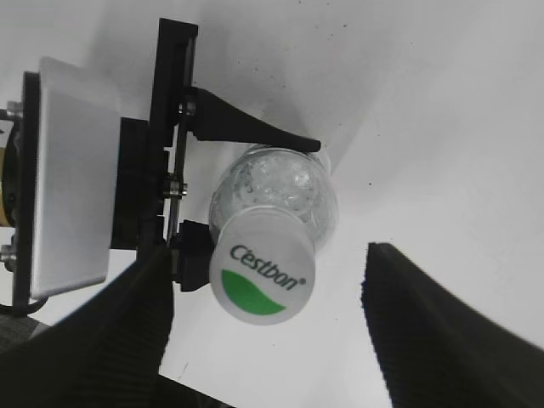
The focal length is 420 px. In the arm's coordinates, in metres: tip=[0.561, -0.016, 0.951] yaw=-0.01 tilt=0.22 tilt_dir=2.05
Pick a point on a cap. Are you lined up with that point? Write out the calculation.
Cap: at (262, 275)
Going straight down, the gripper lands at: (270, 275)
Offset right in the image ≈ -0.002 m
Offset up in the image ≈ 0.001 m
Image right, in the arm's axes = (cos(yaw), sin(yaw)) = (cos(-0.01), sin(-0.01)) = (1.000, -0.010)
Image up, in the arm's axes = (-sin(yaw), cos(yaw)) = (0.010, 1.000)
Move = offset right × image right + offset up × image up = -0.002 × (1.000, -0.010) + 0.001 × (0.010, 1.000) = (-0.002, 0.001) m
New position = tip + move = (0.561, -0.016) + (-0.002, 0.001) = (0.559, -0.015) m
Length of the move = √((-0.002)² + 0.001²) = 0.002 m
Lined up (within 0.02 m)? 0.002 < 0.02, so yes
